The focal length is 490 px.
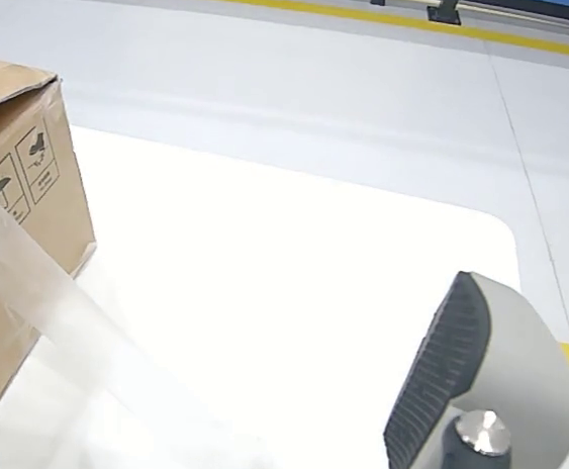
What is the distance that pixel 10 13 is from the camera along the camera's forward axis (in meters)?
1.86

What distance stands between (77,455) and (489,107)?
5.874ft

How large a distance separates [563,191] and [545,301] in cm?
44.2

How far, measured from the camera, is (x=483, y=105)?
179.1 centimetres

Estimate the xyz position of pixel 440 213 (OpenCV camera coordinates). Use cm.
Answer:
(15.2, -1.4, 51.3)

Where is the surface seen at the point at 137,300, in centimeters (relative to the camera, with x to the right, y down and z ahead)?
(-12.5, 6.1, 39.7)

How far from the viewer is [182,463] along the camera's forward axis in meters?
0.32

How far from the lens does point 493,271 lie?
475mm

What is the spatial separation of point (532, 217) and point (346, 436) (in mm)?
1304

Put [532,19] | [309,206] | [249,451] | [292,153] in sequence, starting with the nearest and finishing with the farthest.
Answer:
[249,451] < [309,206] < [292,153] < [532,19]

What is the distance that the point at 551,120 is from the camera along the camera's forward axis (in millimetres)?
1787

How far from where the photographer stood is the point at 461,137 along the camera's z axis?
1.66m

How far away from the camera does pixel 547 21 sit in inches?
89.09

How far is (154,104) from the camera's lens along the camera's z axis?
157.7 centimetres

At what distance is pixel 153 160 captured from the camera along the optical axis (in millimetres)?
512

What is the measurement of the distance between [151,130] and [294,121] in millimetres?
457

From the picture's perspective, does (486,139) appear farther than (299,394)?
Yes

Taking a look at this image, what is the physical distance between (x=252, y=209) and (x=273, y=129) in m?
1.12

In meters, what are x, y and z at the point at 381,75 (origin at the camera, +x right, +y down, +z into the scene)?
(0.338, -0.552, 1.837)

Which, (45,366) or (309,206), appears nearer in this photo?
(45,366)

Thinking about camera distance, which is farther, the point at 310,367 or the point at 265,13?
the point at 265,13

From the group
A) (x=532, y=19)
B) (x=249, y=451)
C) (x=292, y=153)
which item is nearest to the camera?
(x=249, y=451)

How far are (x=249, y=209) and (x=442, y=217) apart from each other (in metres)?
0.19
